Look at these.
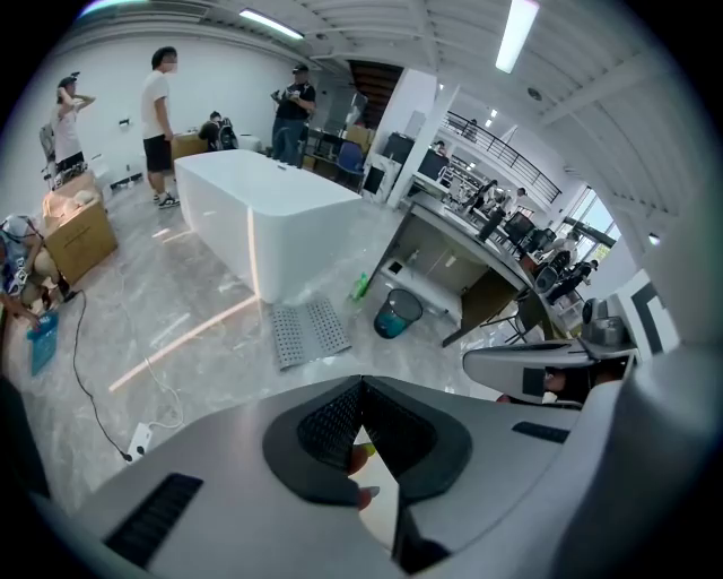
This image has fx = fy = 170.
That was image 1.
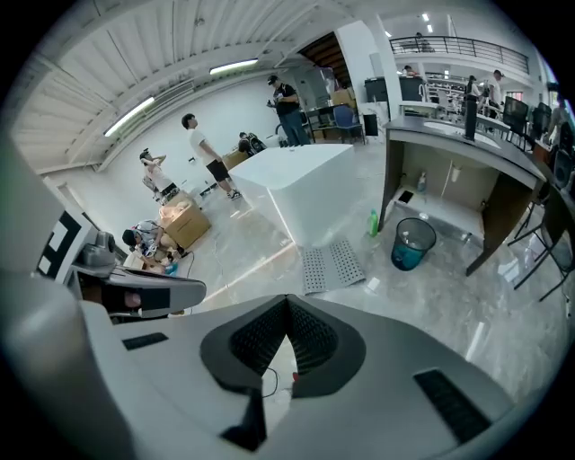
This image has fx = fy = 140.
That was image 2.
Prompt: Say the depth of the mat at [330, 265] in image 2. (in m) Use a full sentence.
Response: The range from the camera to the mat at [330, 265] in image 2 is 0.93 m.

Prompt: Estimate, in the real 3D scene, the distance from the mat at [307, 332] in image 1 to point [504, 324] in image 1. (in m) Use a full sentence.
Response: The distance from the mat at [307, 332] in image 1 to point [504, 324] in image 1 is 2.32 m.

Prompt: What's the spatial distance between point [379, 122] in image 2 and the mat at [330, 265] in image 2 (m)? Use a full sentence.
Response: The 3D distance between point [379, 122] in image 2 and the mat at [330, 265] in image 2 comes to 2.67 m.

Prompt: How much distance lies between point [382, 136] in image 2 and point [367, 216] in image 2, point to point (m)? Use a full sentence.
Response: The real-world distance between point [382, 136] in image 2 and point [367, 216] in image 2 is approximately 2.07 m.

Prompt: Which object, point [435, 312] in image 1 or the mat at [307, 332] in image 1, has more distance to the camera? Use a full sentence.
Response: Depth comparison of point [435, 312] in image 1 and the mat at [307, 332] in image 1: the farther is point [435, 312] in image 1.

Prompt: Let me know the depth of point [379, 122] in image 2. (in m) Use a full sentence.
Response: From the lens, point [379, 122] in image 2 is about 1.76 m away.

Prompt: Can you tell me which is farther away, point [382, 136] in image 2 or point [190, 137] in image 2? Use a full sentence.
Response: Of point [382, 136] in image 2 and point [190, 137] in image 2, the one farther from the camera is point [382, 136] in image 2.

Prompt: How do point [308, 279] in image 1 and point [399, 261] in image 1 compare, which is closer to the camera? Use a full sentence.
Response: Between point [399, 261] in image 1 and point [308, 279] in image 1, the nearer to the camera turns out to be point [308, 279] in image 1.

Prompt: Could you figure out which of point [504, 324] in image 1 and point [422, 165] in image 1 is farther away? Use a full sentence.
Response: Comparing point [422, 165] in image 1 and point [504, 324] in image 1, the more distant object is point [422, 165] in image 1.

